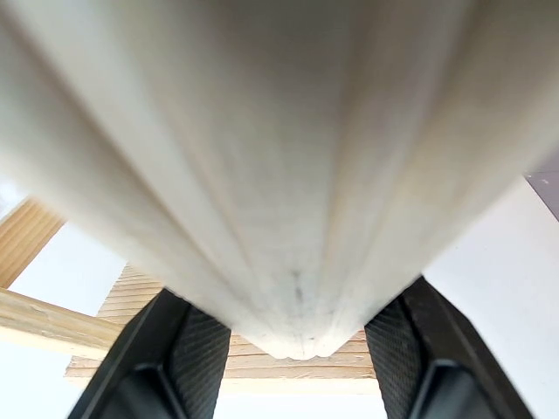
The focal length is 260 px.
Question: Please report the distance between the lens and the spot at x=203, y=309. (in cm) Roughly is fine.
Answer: It's 7cm away.

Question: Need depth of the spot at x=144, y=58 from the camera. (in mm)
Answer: The camera is 33mm from the spot at x=144, y=58.

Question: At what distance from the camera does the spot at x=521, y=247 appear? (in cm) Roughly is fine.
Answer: It's about 22cm away.

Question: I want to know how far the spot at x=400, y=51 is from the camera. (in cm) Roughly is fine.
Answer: The spot at x=400, y=51 sits about 3cm away.

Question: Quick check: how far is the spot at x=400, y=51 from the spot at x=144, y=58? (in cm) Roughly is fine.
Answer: I'd say 3cm.

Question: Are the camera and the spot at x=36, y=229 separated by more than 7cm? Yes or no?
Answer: yes

